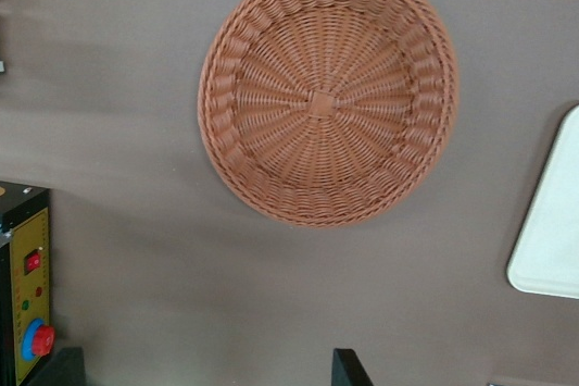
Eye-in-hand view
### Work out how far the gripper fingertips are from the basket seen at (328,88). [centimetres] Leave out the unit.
42.5

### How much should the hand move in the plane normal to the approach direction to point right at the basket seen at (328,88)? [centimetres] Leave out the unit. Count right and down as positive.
(11.9, -15.2)

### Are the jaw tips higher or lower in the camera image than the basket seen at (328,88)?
lower

